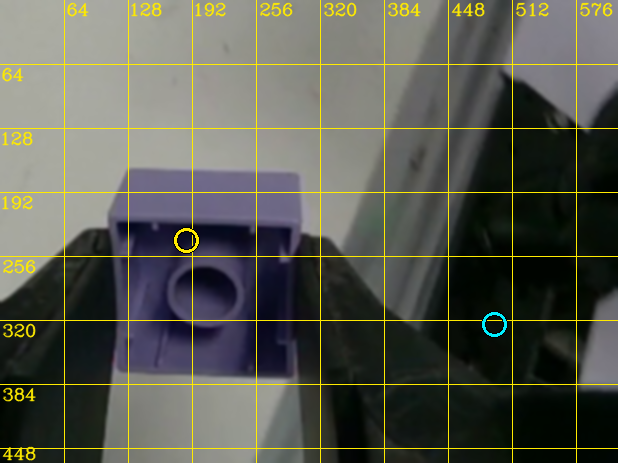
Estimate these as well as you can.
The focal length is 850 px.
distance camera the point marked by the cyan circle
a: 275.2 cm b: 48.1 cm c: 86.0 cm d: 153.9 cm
b: 48.1 cm
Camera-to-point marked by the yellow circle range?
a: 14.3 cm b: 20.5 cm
a: 14.3 cm
